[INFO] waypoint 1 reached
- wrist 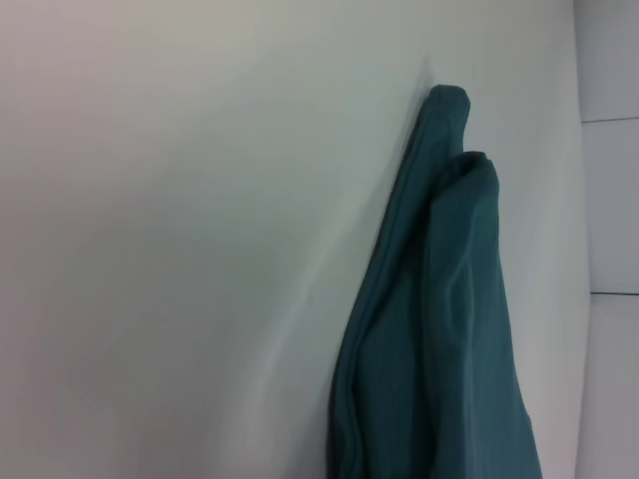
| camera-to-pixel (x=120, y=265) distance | 11.6 centimetres |
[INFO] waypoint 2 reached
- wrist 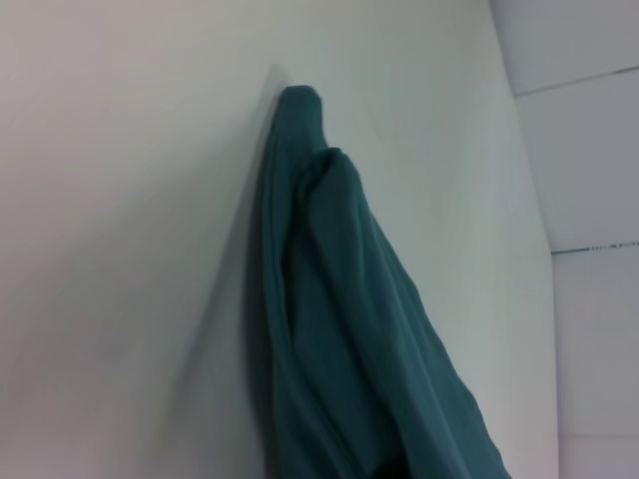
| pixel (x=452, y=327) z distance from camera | 49.8 centimetres |
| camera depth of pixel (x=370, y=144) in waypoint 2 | 38.0 centimetres |
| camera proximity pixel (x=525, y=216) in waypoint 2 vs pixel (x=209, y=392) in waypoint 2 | Pixel (x=209, y=392) in waypoint 2 |
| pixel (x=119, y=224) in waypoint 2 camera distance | 17.8 centimetres |
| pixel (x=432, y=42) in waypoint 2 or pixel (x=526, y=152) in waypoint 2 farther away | Pixel (x=526, y=152) in waypoint 2 |
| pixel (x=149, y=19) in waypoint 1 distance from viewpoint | 12.1 centimetres |
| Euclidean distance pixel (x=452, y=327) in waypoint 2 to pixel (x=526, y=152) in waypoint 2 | 64.0 centimetres |
